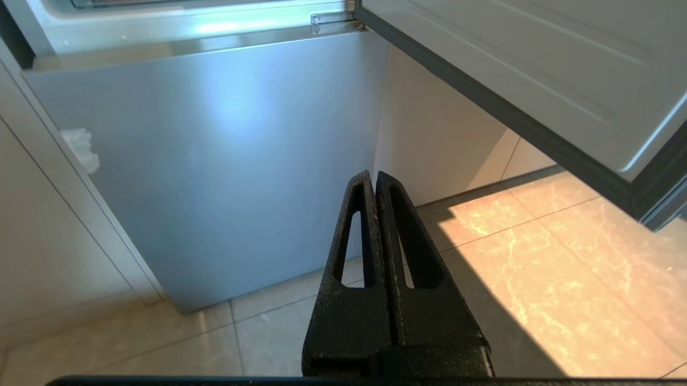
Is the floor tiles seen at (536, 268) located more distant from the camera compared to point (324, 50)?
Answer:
yes
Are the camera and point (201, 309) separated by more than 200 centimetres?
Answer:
no
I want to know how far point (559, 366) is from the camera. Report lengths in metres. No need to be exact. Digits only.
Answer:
0.98
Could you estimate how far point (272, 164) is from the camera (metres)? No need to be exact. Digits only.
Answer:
0.79
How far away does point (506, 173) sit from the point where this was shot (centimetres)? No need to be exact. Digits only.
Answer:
136
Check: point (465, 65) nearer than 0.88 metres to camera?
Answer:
yes
